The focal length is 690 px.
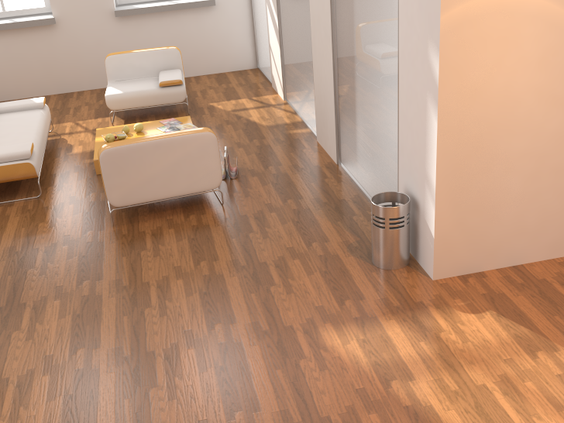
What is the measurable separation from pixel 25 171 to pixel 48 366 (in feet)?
8.61

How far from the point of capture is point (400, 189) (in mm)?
4652

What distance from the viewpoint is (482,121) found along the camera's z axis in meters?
3.94

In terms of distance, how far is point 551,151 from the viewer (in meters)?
4.12

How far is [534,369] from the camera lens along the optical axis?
348 centimetres

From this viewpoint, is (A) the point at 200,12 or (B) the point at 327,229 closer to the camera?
(B) the point at 327,229

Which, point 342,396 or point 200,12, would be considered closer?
point 342,396

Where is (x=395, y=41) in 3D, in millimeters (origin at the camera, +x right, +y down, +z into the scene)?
(716, -1072, 4388)

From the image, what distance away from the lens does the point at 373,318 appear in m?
3.99

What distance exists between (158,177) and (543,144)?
2778mm

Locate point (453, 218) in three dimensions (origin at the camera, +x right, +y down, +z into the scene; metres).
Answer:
(1.04, 0.05, 4.17)

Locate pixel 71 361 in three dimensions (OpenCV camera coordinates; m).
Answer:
(-1.18, 0.84, 3.82)

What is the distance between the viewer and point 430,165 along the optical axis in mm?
4082

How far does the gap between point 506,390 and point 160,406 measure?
67.4 inches

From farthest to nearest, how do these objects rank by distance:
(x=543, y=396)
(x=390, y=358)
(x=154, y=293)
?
(x=154, y=293) > (x=390, y=358) > (x=543, y=396)

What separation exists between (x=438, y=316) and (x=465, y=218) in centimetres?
64

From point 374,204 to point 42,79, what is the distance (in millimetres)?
6481

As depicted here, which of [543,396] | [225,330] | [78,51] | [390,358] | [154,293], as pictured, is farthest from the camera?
[78,51]

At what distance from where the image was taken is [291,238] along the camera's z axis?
4988 millimetres

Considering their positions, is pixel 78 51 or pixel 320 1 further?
pixel 78 51

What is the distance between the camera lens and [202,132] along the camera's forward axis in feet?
17.3

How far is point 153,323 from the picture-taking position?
13.5 feet

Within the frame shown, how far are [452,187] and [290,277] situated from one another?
119 centimetres
